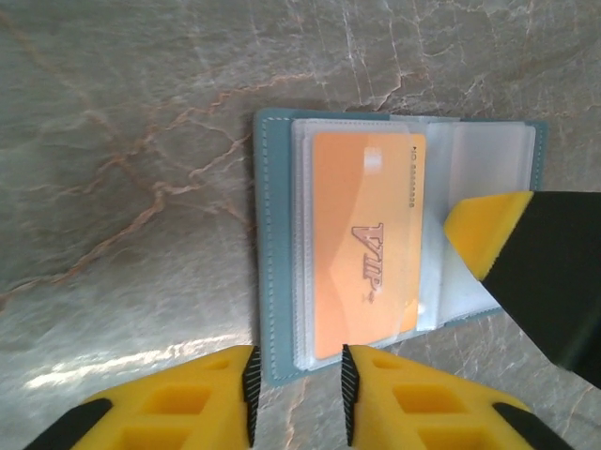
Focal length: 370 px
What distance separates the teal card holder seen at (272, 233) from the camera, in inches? 5.3 in
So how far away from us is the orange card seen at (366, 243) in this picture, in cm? 14.6 cm
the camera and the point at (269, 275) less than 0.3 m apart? yes
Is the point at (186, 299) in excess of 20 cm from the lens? no
